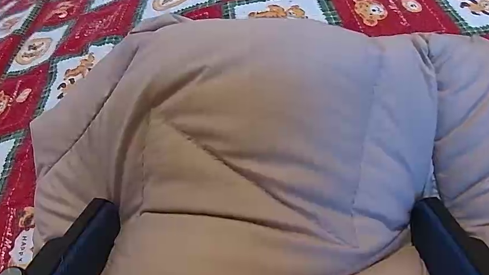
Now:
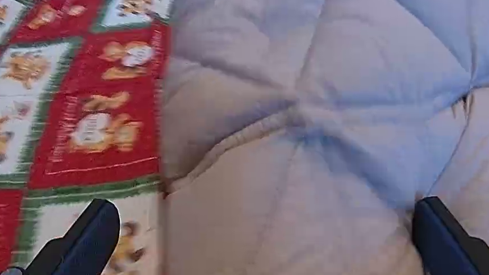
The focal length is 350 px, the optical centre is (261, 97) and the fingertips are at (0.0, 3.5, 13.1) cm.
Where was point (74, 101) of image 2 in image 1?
[12, 214]
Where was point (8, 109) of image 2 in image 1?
out of view
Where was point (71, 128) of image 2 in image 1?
[10, 246]
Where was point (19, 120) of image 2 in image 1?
out of view
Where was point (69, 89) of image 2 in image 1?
[9, 199]
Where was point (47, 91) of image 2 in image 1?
out of view
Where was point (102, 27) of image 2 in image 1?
[42, 115]
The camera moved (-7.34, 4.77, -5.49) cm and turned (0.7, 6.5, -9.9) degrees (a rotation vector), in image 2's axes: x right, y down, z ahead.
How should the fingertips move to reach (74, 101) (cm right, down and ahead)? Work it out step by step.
In image 1: (12, 214)
Lens distortion: too large to triangulate
Depth by eye ≈ 22.0 cm
Right of the camera ≈ -13.2 cm
Down from the camera ≈ 0.3 cm
From the fingertips = (right, down, depth) - fingertips = (-13.2, 0.3, 22.0) - (0.0, 3.5, 13.1) = (-13.2, -3.2, 8.9) cm
Between the fingers? no
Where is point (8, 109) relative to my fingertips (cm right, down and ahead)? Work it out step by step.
In image 1: out of view, so can't triangulate
Depth by eye ≈ 21.1 cm
Right of the camera ≈ -18.9 cm
Down from the camera ≈ 0.9 cm
From the fingertips = (right, down, depth) - fingertips = (-18.9, 0.9, 21.1) - (0.0, 3.5, 13.1) = (-18.9, -2.6, 8.0) cm
Between the fingers? no
